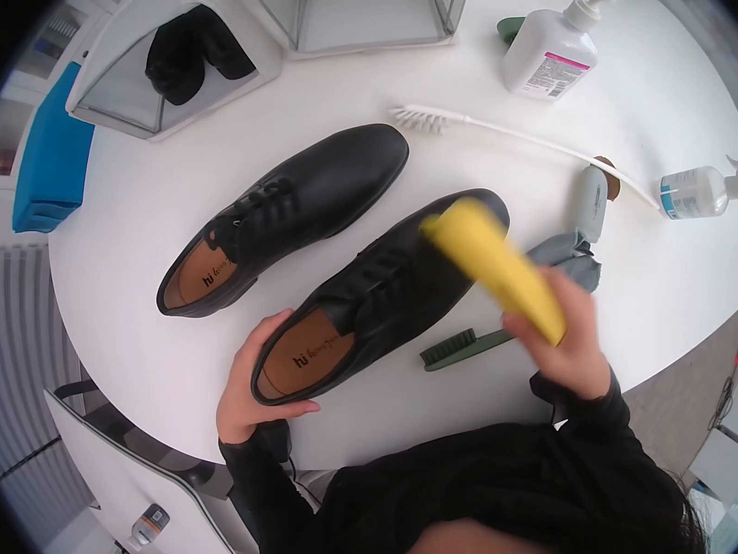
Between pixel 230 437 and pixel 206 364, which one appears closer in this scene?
pixel 230 437

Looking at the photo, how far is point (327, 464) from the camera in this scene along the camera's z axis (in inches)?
12.62

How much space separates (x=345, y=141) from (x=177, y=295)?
0.792ft

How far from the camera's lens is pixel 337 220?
0.263m

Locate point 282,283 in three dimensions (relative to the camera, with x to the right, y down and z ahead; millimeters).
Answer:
(-98, 7, 313)

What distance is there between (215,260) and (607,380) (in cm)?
41.9

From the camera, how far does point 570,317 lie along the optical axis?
16.4 cm

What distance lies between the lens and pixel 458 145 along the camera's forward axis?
278 millimetres

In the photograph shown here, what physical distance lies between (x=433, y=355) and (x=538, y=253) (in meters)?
0.157

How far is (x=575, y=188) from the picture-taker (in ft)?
0.852

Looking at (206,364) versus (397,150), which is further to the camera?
(206,364)

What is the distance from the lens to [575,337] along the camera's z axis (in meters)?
0.166

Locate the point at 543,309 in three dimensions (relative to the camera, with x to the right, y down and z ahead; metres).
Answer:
(0.121, 0.021, 0.169)

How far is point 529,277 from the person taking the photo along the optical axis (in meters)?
0.167

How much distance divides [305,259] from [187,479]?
59.3 centimetres

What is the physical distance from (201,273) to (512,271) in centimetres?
29.2

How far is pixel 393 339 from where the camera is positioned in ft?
0.810

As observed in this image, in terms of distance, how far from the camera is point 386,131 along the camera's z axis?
0.259 meters

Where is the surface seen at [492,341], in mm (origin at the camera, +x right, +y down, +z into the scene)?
(126, 65, 265)

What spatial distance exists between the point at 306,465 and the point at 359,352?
243 millimetres
